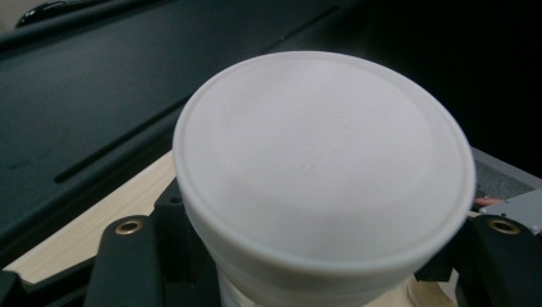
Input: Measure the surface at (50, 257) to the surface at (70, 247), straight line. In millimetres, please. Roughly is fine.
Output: About 25 mm apart.
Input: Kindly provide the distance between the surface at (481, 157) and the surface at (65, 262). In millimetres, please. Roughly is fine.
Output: That's roughly 700 mm.
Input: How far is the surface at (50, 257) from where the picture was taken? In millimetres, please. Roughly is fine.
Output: It's roughly 372 mm from the lens.
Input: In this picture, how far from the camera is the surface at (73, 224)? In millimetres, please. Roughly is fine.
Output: It's about 404 mm away.
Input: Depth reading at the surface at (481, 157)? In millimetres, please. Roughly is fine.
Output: Estimated at 517 mm.
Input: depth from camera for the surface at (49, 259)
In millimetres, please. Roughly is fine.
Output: It's about 370 mm away.
